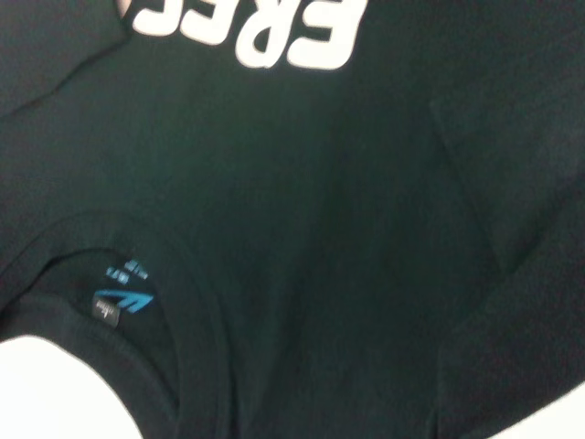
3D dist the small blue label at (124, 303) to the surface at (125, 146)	90 mm
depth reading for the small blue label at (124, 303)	291 mm
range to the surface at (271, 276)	255 mm
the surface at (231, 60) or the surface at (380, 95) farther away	The surface at (231, 60)
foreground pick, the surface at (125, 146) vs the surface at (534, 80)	The surface at (534, 80)
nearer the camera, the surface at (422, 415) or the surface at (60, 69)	The surface at (422, 415)
